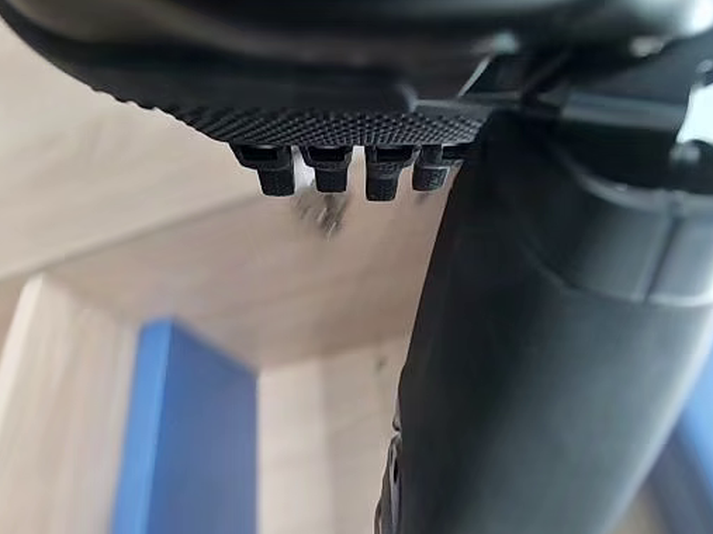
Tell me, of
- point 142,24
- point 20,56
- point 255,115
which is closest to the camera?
point 142,24

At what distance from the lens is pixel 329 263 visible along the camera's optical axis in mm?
405

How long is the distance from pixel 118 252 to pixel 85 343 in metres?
0.108

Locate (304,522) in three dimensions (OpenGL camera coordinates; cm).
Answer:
(-6.8, -33.2, -55.2)

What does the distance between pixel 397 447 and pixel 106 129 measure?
277 mm

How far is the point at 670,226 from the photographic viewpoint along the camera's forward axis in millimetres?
43

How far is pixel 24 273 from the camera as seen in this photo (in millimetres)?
348

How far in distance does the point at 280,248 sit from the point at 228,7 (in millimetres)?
333

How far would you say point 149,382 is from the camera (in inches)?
16.64

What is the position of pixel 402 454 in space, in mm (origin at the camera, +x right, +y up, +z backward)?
(8, -32, -72)

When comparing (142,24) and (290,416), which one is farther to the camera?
(290,416)

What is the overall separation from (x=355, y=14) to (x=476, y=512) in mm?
64

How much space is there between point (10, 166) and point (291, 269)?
220 millimetres

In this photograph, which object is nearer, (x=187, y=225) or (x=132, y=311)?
(x=187, y=225)

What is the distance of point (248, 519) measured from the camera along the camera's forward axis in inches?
20.31

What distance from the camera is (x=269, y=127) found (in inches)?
2.92

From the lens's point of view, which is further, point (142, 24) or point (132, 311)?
point (132, 311)

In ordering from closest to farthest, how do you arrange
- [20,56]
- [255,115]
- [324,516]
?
1. [255,115]
2. [20,56]
3. [324,516]

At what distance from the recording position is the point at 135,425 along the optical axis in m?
0.404

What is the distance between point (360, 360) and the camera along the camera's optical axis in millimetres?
648

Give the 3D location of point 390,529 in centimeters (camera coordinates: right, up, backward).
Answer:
(0.6, -5.0, -8.0)

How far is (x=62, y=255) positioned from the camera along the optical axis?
339mm

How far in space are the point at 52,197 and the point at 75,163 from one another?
38 millimetres
